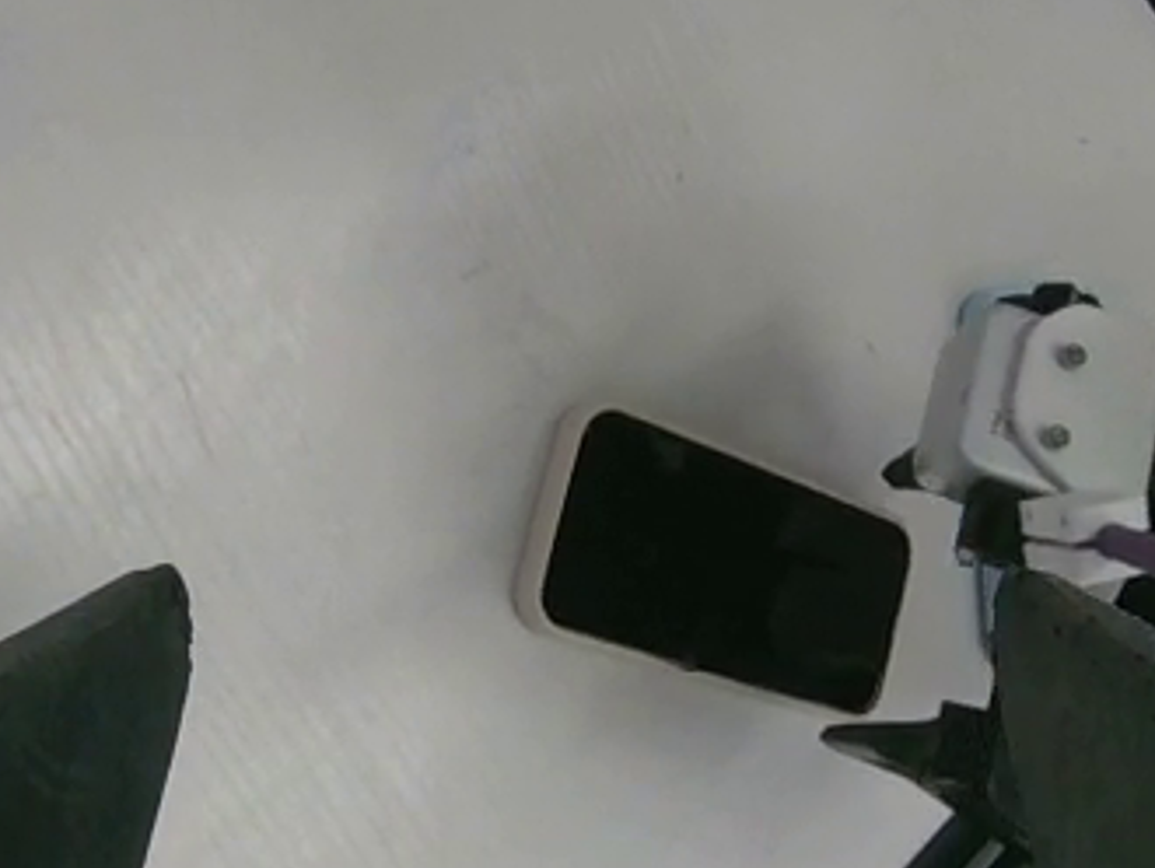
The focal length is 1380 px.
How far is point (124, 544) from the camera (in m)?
0.354
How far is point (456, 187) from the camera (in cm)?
40.9
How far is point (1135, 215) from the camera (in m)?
0.589
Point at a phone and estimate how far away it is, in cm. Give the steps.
Location: (677, 551)
Edges: (689, 667), (746, 464)
Size in pixels = √((746 - 689)² + (667 - 464)²) = 211 px
True size ≈ 6.8 cm
Depth = focal length × true size / size in pixels = 1380 × 6.8 / 211 = 44.5 cm
